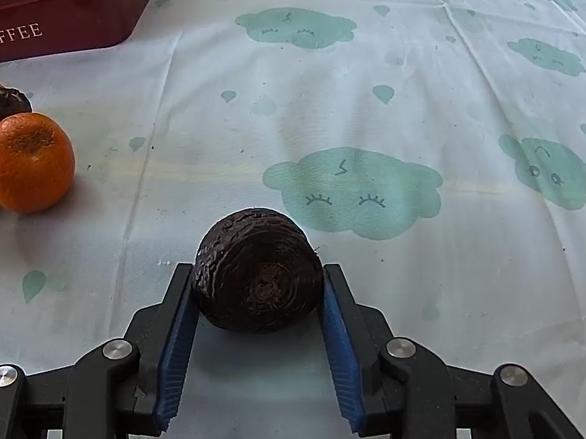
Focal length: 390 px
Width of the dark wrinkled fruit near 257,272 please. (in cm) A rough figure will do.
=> about 4 centimetres
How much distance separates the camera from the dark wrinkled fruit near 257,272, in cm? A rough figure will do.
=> about 10 centimetres
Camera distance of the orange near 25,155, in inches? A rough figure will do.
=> about 5 inches
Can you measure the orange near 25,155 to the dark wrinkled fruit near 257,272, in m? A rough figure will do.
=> about 0.10 metres
